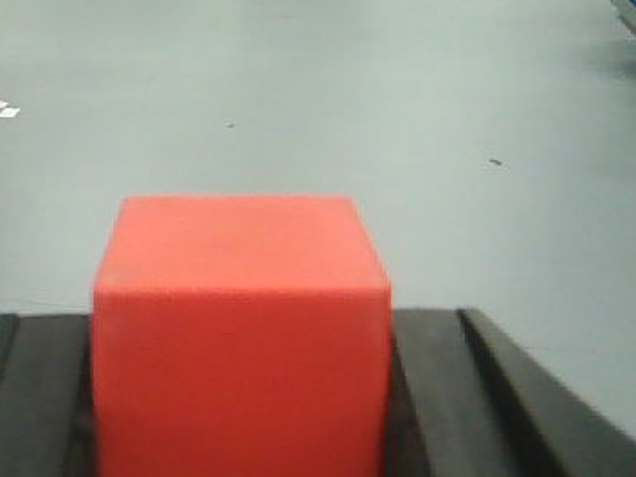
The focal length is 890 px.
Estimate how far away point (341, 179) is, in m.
2.161
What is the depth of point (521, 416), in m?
0.089
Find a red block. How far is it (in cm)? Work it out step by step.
Pixel: (242, 314)
Endpoints: (92, 370), (388, 370)
Size in the image = 388 − 92 = 296 px
Real size ≈ 3.3 cm
Distance = focal length × real size / size in the image = 890 × 3.3 / 296 = 9.9 cm
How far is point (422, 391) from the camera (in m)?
0.096
